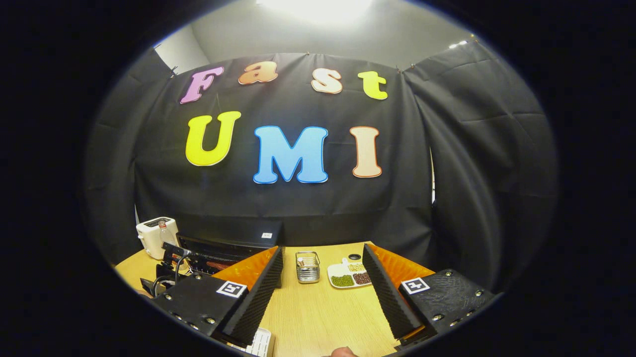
how much deeper in the frame is the spot at (388, 76) than the spot at (263, 113) 13.9 centimetres.
Along the viewing direction, how far away is the spot at (439, 129)? 67.0 centimetres.
What is the depth value of the spot at (287, 299)? 32.5 centimetres.
Estimate depth: the spot at (391, 160). 78.8 centimetres.
